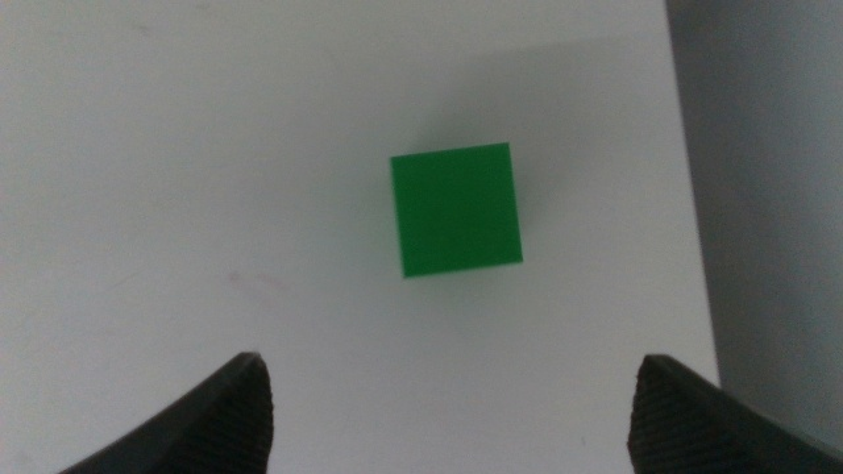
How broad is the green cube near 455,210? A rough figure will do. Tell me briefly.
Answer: Around 5 centimetres across.
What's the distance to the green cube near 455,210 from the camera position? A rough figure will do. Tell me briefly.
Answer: It's 24 centimetres away.
